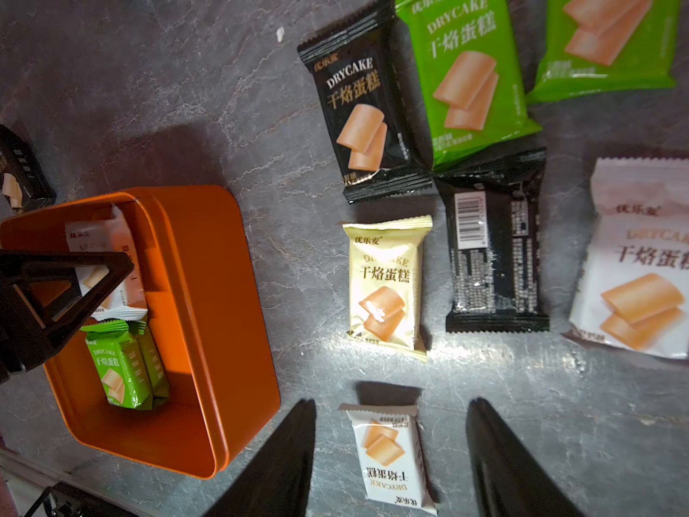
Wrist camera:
The along-axis distance from the fingertips to the small white packet near (391, 460) works out to 5.6cm.
Relative to my fingers, the black packet near (488, 192) is on my right.
Lining my fingers up with the green packet near (460, 33) takes a sideways move of 3.2cm right.
